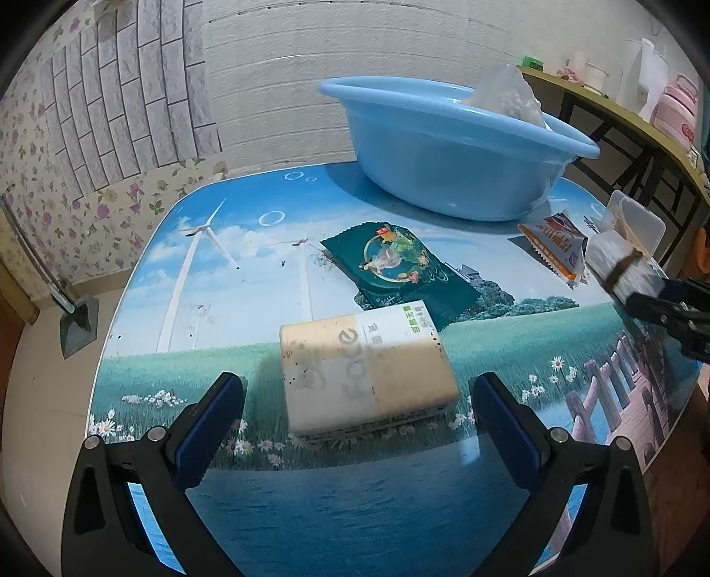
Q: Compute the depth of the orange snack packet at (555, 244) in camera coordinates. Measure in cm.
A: 15.3 cm
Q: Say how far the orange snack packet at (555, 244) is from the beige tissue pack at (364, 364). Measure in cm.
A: 16.2 cm
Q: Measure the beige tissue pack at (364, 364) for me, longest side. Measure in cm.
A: 6.2 cm
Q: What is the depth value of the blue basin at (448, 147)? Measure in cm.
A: 13.8 cm
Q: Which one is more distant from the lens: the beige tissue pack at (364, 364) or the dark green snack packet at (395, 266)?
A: The dark green snack packet
